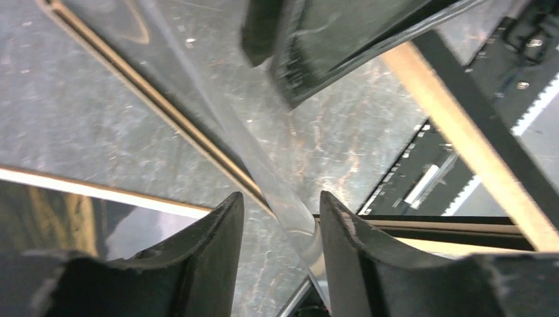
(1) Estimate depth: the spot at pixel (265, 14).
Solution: 0.133 meters
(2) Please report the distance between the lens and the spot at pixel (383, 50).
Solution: 0.081 meters
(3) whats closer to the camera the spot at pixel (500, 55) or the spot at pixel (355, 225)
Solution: the spot at pixel (355, 225)
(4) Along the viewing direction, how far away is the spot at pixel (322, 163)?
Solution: 0.422 meters
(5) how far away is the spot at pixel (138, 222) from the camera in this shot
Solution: 0.433 meters
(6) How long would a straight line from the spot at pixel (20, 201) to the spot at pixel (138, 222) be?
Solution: 0.171 meters
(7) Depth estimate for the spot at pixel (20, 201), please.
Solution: 0.416 meters
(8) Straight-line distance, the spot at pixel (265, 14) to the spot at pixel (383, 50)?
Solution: 0.073 meters
